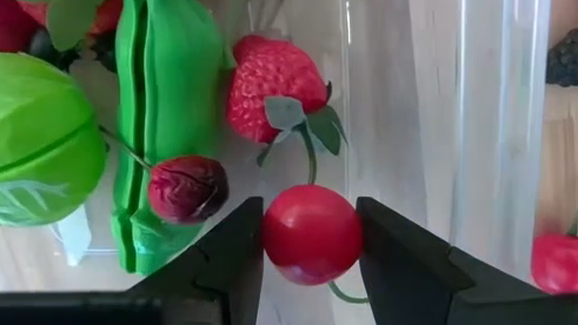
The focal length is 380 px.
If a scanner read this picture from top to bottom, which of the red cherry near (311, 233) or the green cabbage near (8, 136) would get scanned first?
the green cabbage
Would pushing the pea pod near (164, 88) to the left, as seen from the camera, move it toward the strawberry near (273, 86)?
no
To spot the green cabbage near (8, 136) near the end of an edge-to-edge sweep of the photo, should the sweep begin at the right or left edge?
right
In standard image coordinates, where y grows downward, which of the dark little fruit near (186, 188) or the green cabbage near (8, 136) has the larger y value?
the dark little fruit
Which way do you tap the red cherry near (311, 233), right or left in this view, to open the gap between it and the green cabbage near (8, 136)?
right
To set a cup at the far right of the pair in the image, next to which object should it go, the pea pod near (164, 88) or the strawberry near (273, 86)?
the strawberry
